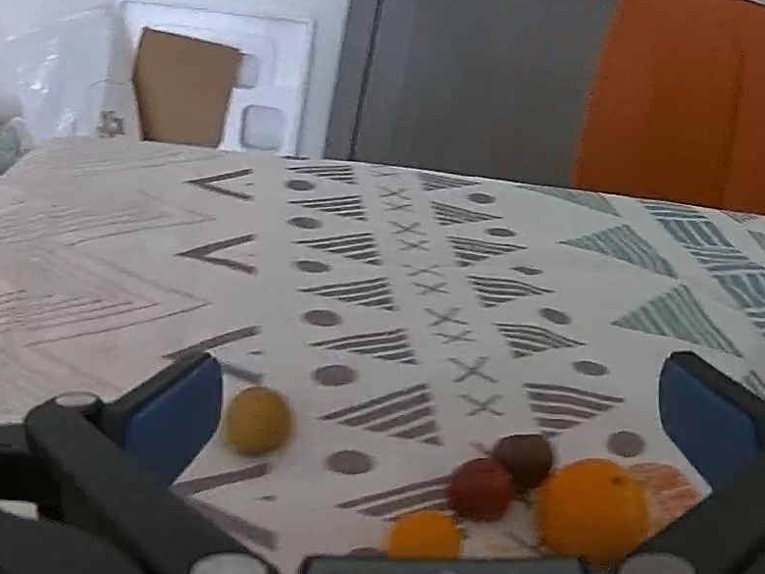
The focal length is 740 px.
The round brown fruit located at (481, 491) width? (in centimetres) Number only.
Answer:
2.4
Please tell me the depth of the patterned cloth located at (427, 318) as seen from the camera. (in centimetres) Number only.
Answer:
36.4
